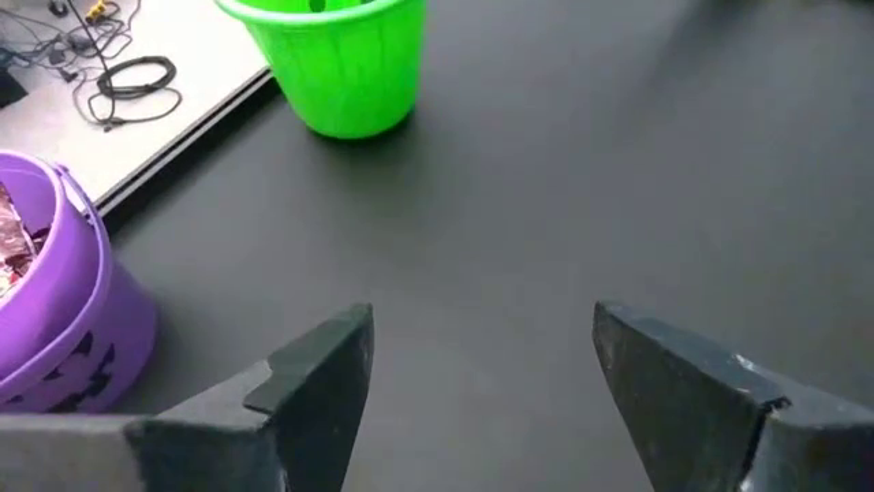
To reach the purple bucket at (55, 301), the hand has to go left.
The fingertips would draw even with the purple bucket at (55, 301) after a forward move of 93 mm.
